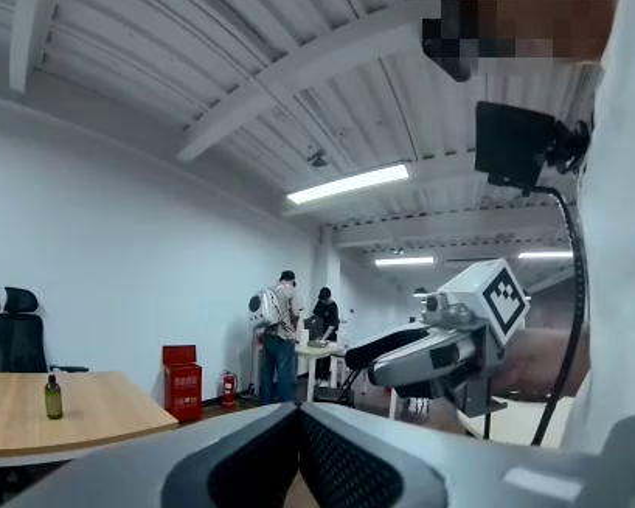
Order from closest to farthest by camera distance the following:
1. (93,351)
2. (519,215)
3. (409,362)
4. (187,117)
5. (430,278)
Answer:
1. (409,362)
2. (93,351)
3. (187,117)
4. (519,215)
5. (430,278)

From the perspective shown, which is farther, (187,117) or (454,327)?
(187,117)

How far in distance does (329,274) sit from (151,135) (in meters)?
2.455

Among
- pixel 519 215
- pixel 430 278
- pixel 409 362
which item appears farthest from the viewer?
pixel 430 278

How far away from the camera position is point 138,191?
1477mm

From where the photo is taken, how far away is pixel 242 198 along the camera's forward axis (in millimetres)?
2245

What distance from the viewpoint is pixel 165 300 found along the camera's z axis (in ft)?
5.168

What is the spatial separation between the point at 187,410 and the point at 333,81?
102.05 inches

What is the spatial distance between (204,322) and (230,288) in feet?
1.320

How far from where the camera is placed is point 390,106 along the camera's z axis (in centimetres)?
152.3

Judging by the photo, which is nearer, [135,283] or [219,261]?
[135,283]

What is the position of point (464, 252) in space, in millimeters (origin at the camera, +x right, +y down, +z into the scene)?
(2303, -84, 3389)

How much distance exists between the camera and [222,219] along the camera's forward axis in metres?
2.061

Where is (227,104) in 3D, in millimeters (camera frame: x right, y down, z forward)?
(-564, -988, 1382)

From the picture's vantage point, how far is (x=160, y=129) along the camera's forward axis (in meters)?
1.573

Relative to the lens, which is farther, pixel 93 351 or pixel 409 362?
pixel 93 351

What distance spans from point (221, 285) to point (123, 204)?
1030 mm

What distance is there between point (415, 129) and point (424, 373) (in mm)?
1965

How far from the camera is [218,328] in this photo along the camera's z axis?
1.923m

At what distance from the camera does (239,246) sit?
7.203 feet

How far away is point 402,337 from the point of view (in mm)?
247

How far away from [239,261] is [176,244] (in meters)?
0.633

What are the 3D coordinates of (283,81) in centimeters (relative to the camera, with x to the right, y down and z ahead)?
(-16.8, -91.8, 112.9)
